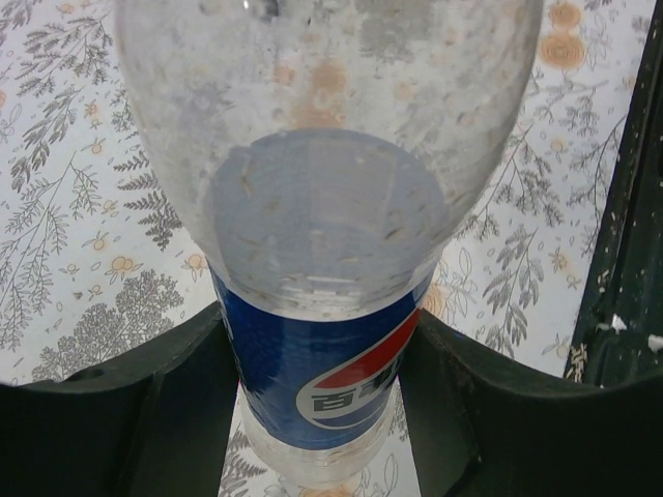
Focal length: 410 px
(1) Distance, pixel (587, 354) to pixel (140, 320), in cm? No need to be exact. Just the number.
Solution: 32
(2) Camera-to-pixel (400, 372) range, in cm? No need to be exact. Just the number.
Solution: 13
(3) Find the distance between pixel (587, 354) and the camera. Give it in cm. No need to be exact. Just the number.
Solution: 28
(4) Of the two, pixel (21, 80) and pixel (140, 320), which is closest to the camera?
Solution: pixel (140, 320)
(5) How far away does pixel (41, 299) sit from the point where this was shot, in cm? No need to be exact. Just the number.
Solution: 30
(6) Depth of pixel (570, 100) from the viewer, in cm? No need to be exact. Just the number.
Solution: 33
